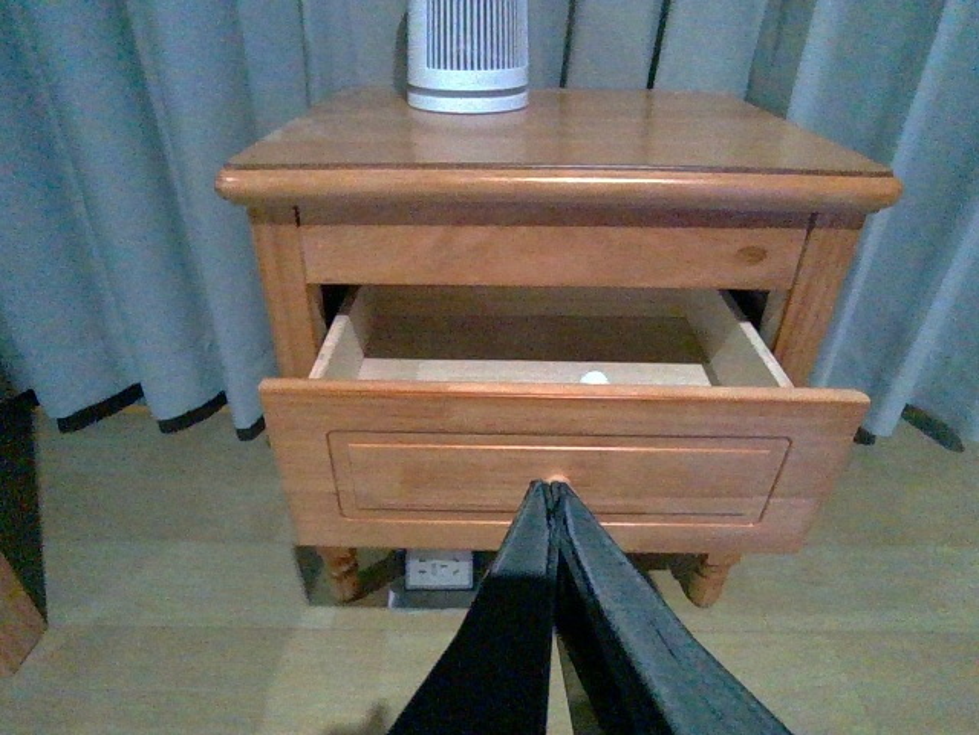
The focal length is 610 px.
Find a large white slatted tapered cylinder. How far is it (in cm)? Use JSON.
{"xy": [467, 54], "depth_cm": 57.2}
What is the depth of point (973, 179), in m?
0.705
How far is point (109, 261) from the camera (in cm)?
77.2
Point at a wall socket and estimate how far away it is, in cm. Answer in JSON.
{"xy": [439, 570], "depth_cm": 69.6}
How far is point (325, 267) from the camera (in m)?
0.455
